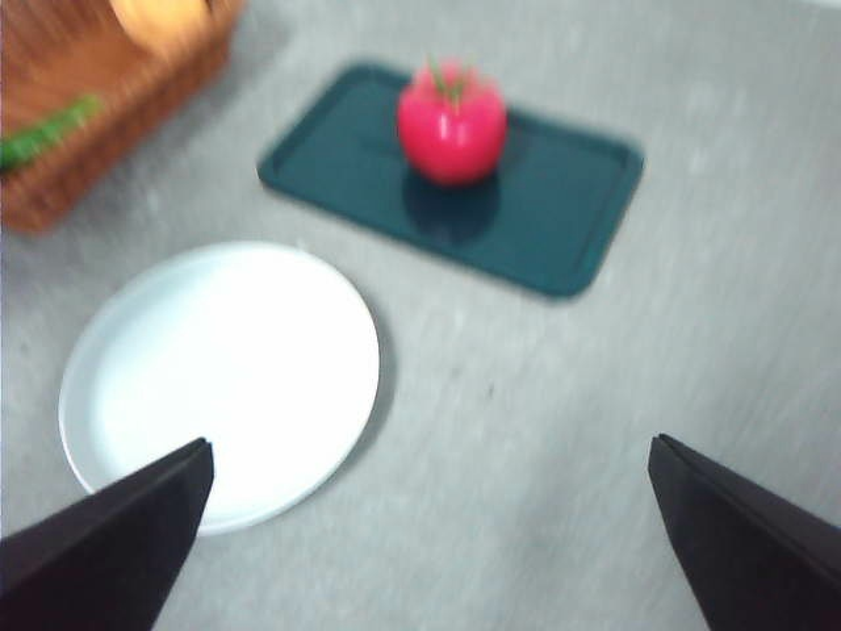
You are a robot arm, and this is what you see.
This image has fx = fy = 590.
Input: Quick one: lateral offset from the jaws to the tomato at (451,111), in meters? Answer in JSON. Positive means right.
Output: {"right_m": 0.013}
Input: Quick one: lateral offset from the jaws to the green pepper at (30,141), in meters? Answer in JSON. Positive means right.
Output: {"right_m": -0.289}
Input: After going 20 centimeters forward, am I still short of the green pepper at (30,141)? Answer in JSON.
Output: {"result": true}
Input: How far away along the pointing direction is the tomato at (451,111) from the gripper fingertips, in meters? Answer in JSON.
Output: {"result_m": 0.310}
